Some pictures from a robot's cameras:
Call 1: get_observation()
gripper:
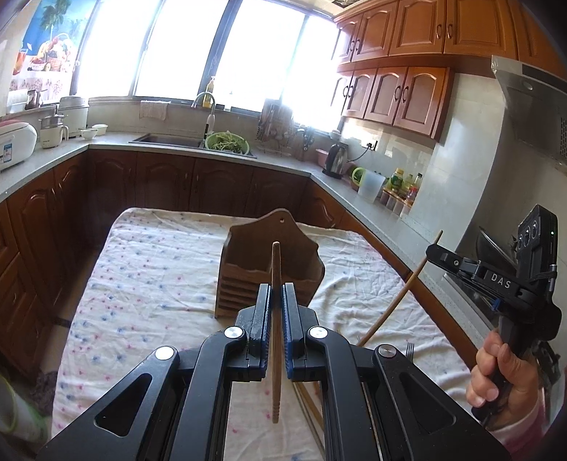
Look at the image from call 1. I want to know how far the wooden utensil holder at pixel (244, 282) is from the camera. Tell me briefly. Depth: 0.31 m.
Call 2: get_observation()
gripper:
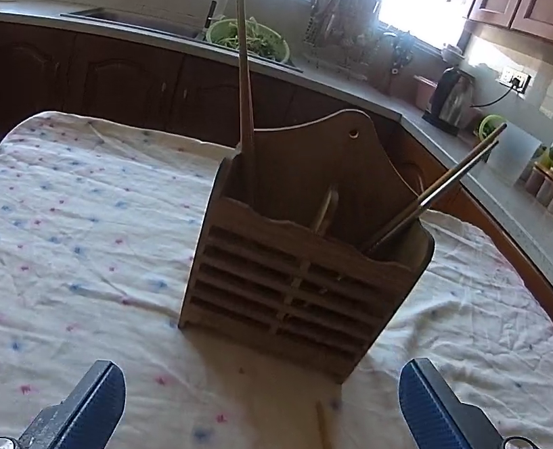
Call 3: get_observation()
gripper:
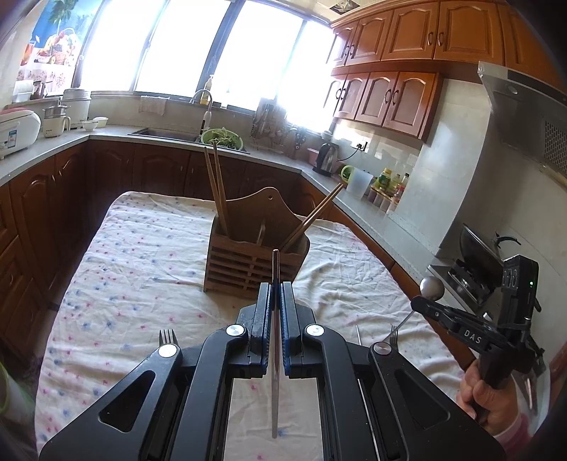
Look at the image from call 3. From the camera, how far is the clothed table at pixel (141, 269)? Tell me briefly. 0.34 m.
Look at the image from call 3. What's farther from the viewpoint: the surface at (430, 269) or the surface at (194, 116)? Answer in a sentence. It's the surface at (194, 116).
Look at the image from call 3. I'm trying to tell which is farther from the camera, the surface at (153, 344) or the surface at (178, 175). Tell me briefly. The surface at (178, 175).
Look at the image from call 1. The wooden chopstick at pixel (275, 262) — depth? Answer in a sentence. That's 0.13 m.
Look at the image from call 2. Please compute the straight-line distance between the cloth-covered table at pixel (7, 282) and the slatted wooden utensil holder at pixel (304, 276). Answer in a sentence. It comes to 0.23 m.
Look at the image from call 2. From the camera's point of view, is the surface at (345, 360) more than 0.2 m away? Yes
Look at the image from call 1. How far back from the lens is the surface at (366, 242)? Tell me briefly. About 0.76 m.
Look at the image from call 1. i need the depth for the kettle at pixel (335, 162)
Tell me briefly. About 1.47 m.
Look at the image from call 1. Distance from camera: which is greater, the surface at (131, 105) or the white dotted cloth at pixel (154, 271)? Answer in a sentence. The surface at (131, 105) sits farther back.
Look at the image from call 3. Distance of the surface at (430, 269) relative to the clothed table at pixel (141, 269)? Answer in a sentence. It comes to 0.84 m.
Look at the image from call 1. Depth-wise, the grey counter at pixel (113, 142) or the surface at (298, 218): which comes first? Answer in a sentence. That would be the grey counter at pixel (113, 142).
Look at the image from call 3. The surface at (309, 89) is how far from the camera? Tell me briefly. 1.78 m, roughly.
